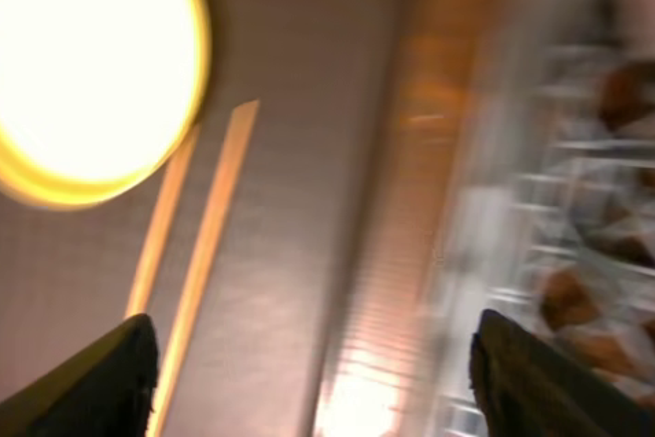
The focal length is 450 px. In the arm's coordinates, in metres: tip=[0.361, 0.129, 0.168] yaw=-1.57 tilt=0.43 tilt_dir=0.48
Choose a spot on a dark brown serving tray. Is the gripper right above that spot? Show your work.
Dark brown serving tray: pixel (32, 265)
Spot straight below the gripper: (370, 232)
Offset right in the picture ≈ -0.242 m
Offset up in the picture ≈ -0.033 m
Picture right, in the arm's axes = (cos(yaw), sin(yaw)) = (cos(-1.57), sin(-1.57)) = (0.001, -1.000)
Picture up, in the arm's axes = (-sin(yaw), cos(yaw)) = (1.000, 0.001)
Move = offset right × picture right + offset up × picture up = -0.242 × (0.001, -1.000) + (-0.033) × (1.000, 0.001) = (-0.033, 0.242) m
Goal = tip + move = (0.361, 0.129) + (-0.033, 0.242) = (0.328, 0.371) m
Distance to move = √((-0.033)² + 0.242²) = 0.244 m
Lined up (within 0.02 m)? 0.244 ≥ 0.02, so no
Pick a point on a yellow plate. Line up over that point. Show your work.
Yellow plate: pixel (74, 40)
Spot straight below the gripper: (370, 232)
Offset right in the picture ≈ -0.197 m
Offset up in the picture ≈ 0.123 m
Picture right, in the arm's axes = (cos(yaw), sin(yaw)) = (cos(-1.57), sin(-1.57)) = (0.001, -1.000)
Picture up, in the arm's axes = (-sin(yaw), cos(yaw)) = (1.000, 0.001)
Move = offset right × picture right + offset up × picture up = -0.197 × (0.001, -1.000) + 0.123 × (1.000, 0.001) = (0.123, 0.197) m
Goal = tip + move = (0.361, 0.129) + (0.123, 0.197) = (0.484, 0.326) m
Distance to move = √(0.123² + 0.197²) = 0.232 m
Lined up before the move (within 0.02 m)? 0.232 ≥ 0.02, so no
